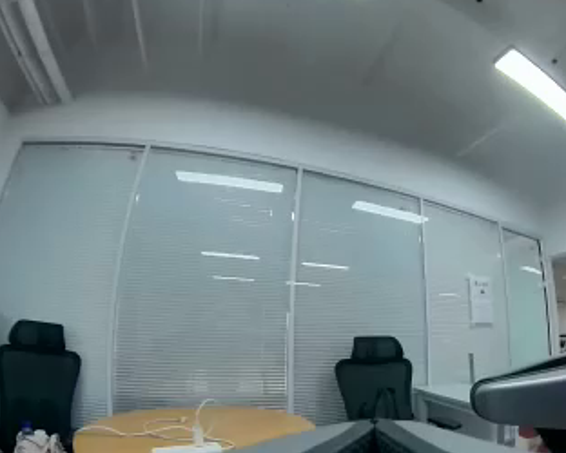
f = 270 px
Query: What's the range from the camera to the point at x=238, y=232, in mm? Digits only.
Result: 1845
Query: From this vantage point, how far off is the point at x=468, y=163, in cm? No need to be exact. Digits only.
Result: 248
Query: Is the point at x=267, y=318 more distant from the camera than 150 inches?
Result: no
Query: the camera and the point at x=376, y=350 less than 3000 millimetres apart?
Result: yes
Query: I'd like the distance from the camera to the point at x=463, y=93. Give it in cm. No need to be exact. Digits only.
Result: 226
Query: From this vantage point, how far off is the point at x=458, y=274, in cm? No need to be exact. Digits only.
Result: 197
